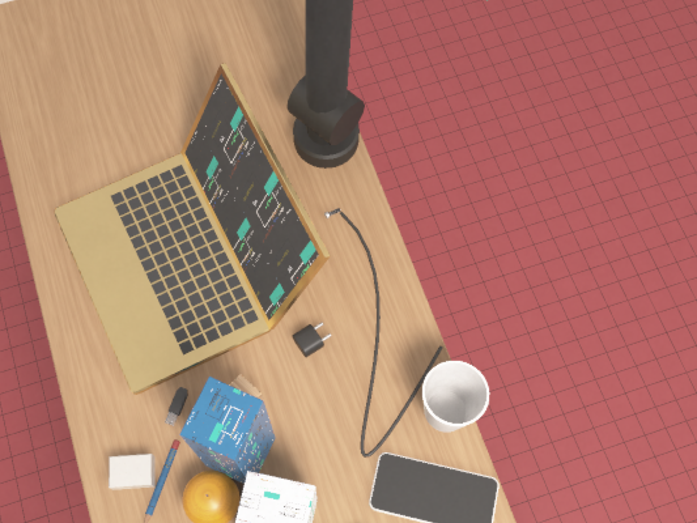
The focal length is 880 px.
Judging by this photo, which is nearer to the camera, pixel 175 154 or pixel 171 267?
pixel 171 267

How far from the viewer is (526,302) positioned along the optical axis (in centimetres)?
209.1

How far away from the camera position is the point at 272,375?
1.169 meters

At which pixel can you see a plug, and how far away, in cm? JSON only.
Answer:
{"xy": [177, 405], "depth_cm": 113.9}

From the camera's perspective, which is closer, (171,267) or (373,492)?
(373,492)

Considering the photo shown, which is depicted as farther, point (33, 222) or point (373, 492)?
point (33, 222)

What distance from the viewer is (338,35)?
3.403 ft

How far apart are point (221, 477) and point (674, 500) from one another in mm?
1242

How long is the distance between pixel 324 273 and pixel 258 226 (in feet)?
0.425

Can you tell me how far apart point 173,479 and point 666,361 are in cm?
132.7

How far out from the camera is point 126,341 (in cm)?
117.1

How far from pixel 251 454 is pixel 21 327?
4.042 ft

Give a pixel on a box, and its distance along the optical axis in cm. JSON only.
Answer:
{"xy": [229, 430], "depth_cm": 92.6}

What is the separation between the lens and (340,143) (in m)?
1.262

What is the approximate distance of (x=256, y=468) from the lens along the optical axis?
1.090 meters

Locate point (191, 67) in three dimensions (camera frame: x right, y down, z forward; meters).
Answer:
(-0.240, -0.296, 1.347)

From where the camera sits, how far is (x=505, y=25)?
2.381m

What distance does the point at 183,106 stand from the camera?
52.02 inches

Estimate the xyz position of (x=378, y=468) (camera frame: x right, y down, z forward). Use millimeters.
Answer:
(38, 263, 1118)

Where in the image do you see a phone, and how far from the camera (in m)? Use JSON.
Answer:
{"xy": [434, 494], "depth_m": 1.108}

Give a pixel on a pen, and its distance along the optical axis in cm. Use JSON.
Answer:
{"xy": [161, 481], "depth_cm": 110.6}
